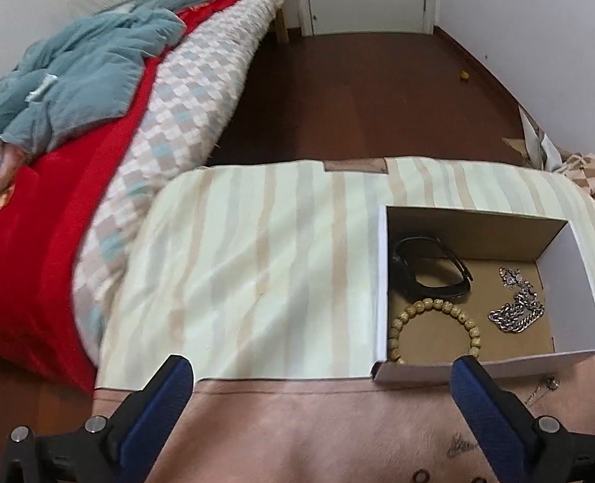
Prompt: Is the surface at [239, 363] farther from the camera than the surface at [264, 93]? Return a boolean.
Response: false

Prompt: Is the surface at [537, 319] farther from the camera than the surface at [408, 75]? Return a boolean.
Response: false

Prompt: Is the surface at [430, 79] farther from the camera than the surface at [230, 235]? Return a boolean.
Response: true

